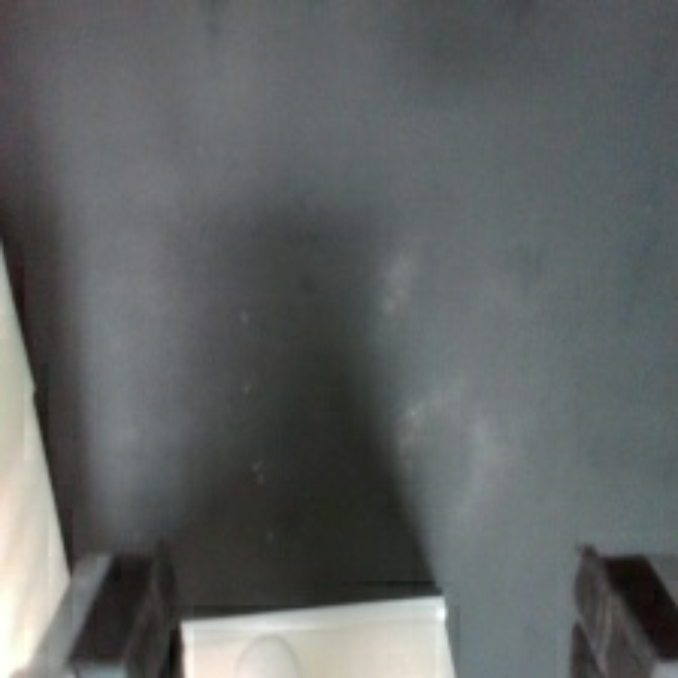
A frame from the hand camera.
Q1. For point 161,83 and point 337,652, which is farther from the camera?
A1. point 337,652

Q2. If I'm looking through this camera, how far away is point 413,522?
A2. about 5.9 inches

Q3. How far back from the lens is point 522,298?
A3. about 5.1 inches

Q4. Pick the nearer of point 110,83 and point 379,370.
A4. point 110,83

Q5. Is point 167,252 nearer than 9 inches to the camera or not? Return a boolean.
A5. true

